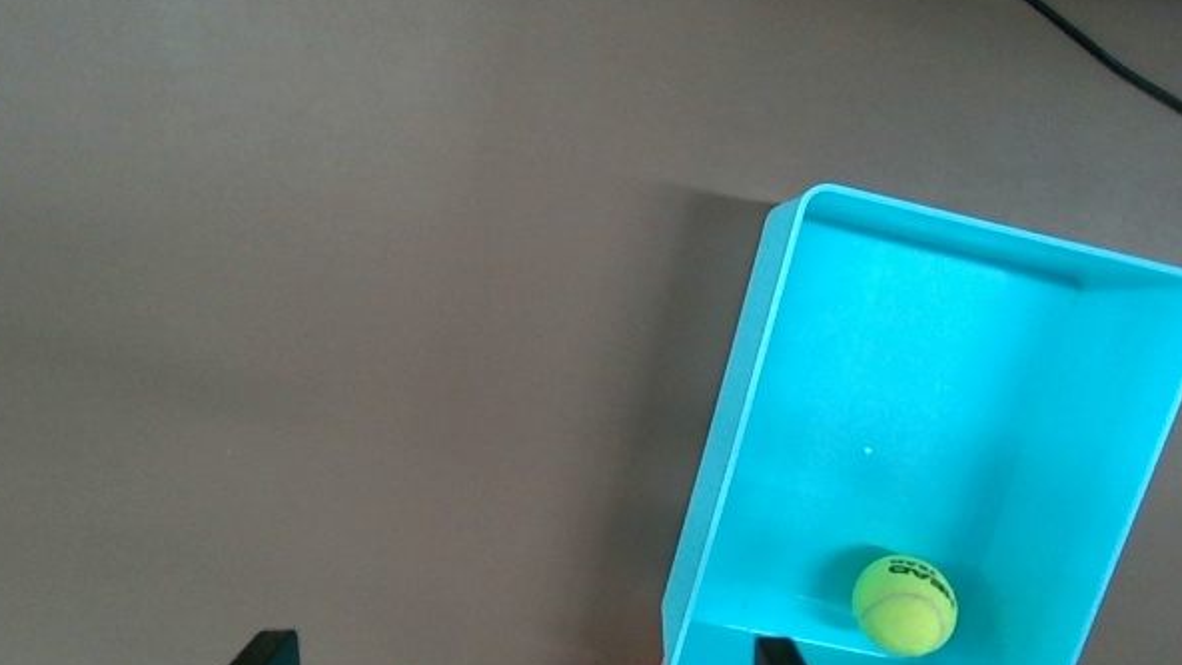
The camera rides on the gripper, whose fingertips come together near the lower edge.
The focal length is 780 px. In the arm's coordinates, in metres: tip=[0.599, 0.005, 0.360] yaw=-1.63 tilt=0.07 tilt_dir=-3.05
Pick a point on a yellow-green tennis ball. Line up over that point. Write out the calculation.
Yellow-green tennis ball: pixel (905, 600)
Where the gripper would land: (556, 363)
Gap right in the picture ~ 0.224 m
Gap up in the picture ~ -0.151 m
Picture right, in the arm's axes = (cos(yaw), sin(yaw)) = (cos(-1.63), sin(-1.63)) = (-0.059, -0.998)
Picture up, in the arm's axes = (-sin(yaw), cos(yaw)) = (0.998, -0.059)
Move = gap right * picture right + gap up * picture up = 0.224 * (-0.059, -0.998) + (-0.151) * (0.998, -0.059) = (-0.164, -0.215) m
Goal = tip + move = (0.599, 0.005) + (-0.164, -0.215) = (0.435, -0.210) m
Length of the move = sqrt((-0.164)**2 + (-0.215)**2) = 0.270 m
Lined up already (within 0.02 m)? 0.270 >= 0.02, so no
